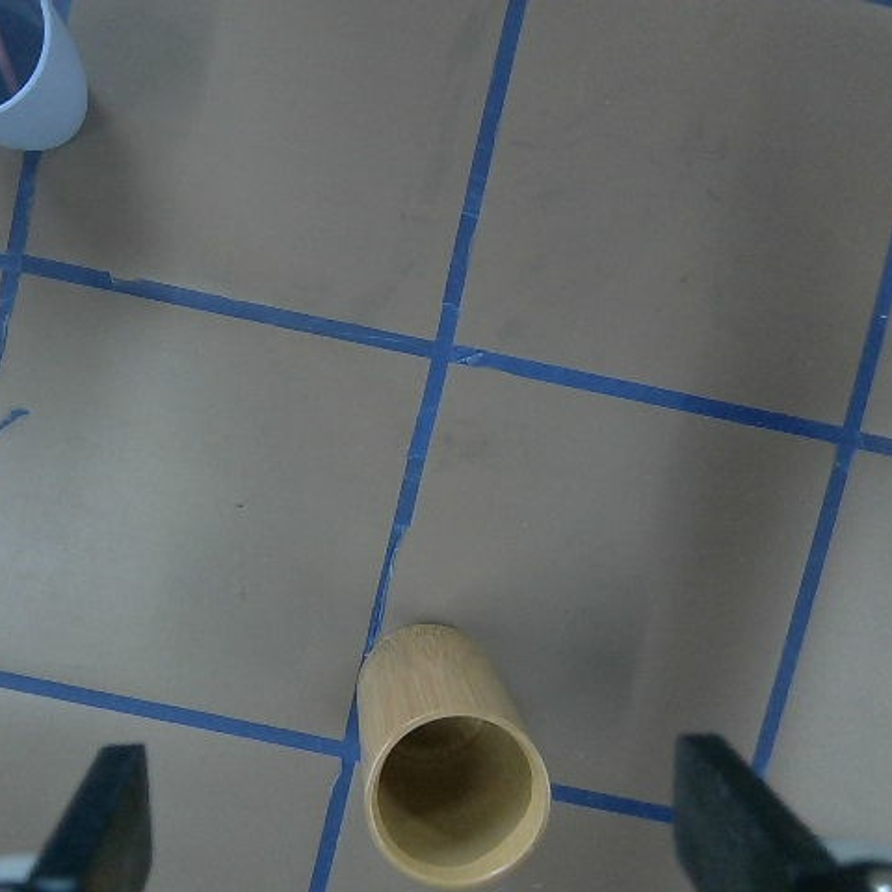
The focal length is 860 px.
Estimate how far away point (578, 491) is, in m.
0.494
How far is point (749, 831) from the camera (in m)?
0.119
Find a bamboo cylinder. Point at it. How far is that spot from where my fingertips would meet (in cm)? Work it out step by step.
Where the fingertips would meet: pixel (405, 757), depth ~ 16.0 cm
Bamboo cylinder: pixel (456, 779), depth ~ 46.5 cm
Ahead = object depth - fingertip depth = 46.5 - 16.0 = 30.5 cm
Right of the fingertips ~ 5.0 cm
Down from the fingertips ~ 12.2 cm
Straight-line distance = sqrt(ahead**2 + right**2 + down**2) = sqrt(30.5**2 + 5.0**2 + 12.2**2) = 33.2 cm
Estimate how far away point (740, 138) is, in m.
0.474
